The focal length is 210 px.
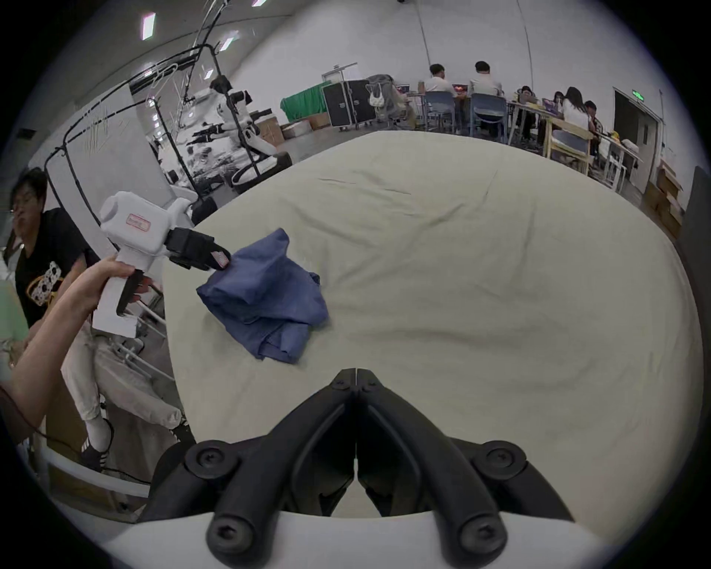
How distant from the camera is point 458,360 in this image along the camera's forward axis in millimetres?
214

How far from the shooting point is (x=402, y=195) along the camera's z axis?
479 millimetres

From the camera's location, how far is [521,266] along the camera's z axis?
0.906 feet

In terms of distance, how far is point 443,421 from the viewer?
0.177m

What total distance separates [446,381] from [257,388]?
236 mm

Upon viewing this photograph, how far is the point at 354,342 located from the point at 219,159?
11.500 ft

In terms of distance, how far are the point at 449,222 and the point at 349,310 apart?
26.4 cm

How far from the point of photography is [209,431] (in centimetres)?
20.1

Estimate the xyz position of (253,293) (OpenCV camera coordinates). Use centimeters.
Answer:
(-14.2, 1.2, 27.2)

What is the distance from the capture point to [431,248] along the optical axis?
0.344 meters

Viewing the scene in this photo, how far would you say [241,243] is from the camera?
0.496 meters

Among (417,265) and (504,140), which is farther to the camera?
(504,140)

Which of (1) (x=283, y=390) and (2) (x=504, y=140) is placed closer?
(1) (x=283, y=390)

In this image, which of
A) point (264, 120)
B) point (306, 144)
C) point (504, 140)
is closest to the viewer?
point (504, 140)

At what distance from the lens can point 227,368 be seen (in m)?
0.266

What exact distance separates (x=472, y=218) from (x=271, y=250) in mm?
386

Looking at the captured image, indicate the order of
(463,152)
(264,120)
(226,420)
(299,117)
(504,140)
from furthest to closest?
(299,117)
(264,120)
(504,140)
(463,152)
(226,420)

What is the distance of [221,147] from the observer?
276.6 centimetres

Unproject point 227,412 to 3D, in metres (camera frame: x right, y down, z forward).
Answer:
(-0.176, 0.175, 0.221)

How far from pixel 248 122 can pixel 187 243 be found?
2160 mm

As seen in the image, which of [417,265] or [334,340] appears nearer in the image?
[334,340]

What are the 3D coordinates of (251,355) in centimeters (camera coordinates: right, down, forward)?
(-15.4, 10.3, 27.7)

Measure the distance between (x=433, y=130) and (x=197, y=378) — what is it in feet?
14.394
